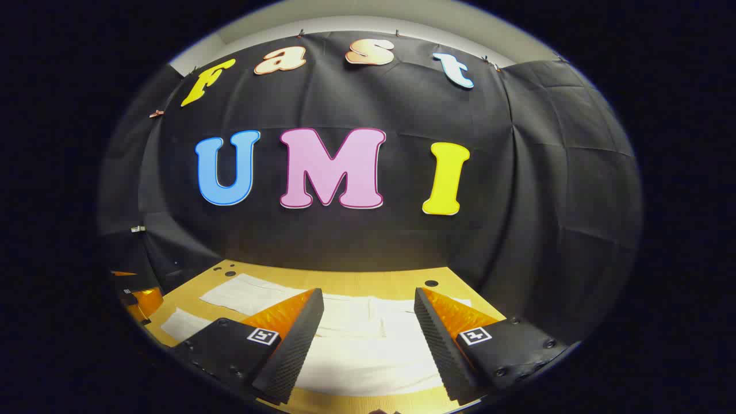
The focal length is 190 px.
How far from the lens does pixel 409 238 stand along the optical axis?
69.9 cm

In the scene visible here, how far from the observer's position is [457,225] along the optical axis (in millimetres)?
713

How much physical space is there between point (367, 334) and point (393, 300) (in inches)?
7.56

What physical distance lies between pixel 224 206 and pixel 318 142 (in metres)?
0.469

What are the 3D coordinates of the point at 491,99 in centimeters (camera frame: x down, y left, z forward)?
(-61.3, -59.1, 56.5)

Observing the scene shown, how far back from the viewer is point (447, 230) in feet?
2.341

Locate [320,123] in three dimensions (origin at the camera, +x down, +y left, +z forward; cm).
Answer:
(-32.8, 16.0, 52.7)

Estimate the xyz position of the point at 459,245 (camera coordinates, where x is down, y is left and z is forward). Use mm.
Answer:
(173, -409, 750)

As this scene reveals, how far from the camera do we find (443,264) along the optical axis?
2.544 feet

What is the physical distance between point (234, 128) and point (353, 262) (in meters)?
0.760

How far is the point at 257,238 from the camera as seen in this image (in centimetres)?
62.3

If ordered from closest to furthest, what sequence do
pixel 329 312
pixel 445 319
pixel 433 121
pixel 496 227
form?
pixel 445 319 < pixel 329 312 < pixel 433 121 < pixel 496 227

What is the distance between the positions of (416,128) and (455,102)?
0.248 meters

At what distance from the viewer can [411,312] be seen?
0.459 metres

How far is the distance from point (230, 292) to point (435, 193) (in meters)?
0.847

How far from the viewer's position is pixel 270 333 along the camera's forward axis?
6.3 cm

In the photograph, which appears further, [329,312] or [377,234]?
[377,234]

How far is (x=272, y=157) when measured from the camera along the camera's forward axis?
1.765ft

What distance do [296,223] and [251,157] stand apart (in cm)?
32.1

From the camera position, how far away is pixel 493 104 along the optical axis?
0.575m

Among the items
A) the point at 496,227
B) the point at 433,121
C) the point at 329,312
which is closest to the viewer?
the point at 329,312

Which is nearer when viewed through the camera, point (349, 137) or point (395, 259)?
point (349, 137)
